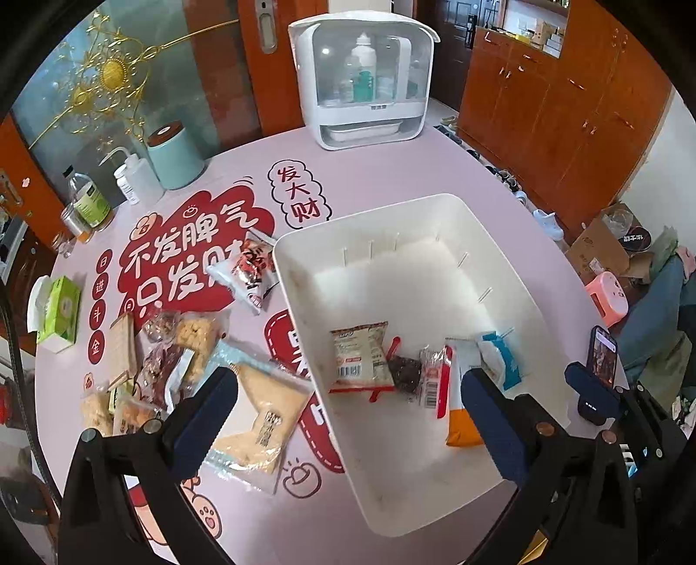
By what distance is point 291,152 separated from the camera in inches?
20.15

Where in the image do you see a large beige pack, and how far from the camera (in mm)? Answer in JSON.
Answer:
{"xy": [261, 413], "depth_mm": 250}

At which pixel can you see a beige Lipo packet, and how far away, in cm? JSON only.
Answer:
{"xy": [360, 357], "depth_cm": 28.1}

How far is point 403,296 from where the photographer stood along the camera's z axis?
342 mm

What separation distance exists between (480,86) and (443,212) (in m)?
1.947

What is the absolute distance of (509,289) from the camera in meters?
0.271

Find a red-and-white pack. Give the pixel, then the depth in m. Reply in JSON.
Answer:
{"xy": [248, 270], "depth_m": 0.305}

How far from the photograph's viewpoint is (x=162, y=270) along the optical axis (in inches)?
14.74

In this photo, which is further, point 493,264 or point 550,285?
point 550,285

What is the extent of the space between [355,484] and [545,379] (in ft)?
0.777

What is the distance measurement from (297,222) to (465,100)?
82.66 inches

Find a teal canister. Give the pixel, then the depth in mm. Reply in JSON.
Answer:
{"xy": [174, 157], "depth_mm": 413}

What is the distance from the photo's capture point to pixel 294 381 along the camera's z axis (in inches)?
11.00

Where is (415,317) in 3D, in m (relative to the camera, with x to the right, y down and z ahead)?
(0.086, 0.028, 0.327)

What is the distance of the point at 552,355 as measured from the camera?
0.221m

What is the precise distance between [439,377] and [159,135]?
2.148 feet

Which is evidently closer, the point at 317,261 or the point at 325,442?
the point at 325,442

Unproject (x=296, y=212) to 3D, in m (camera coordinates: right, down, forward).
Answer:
(-0.081, -0.135, 0.421)

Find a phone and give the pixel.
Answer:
(603,357)

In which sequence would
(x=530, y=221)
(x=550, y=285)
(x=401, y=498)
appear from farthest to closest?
(x=530, y=221), (x=550, y=285), (x=401, y=498)

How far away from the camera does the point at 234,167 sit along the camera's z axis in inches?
19.60

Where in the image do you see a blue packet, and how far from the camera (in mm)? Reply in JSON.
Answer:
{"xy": [500, 359], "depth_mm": 269}

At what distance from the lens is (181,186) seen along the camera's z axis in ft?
1.555
